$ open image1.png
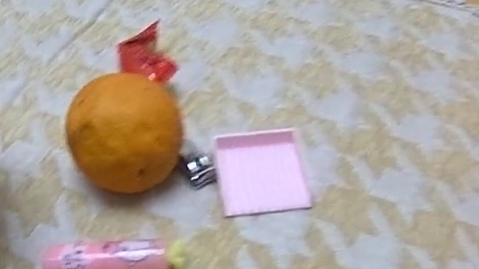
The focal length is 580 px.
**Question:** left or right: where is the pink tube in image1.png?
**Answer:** Left.

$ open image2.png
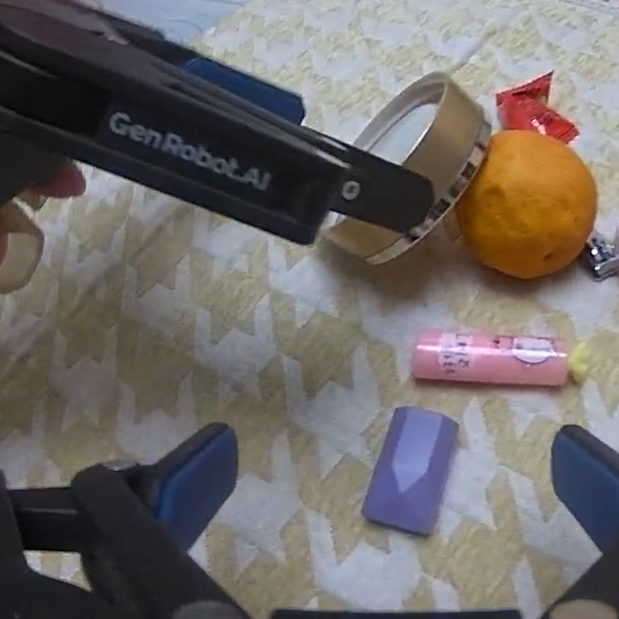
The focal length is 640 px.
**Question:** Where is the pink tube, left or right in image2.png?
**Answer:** Right.

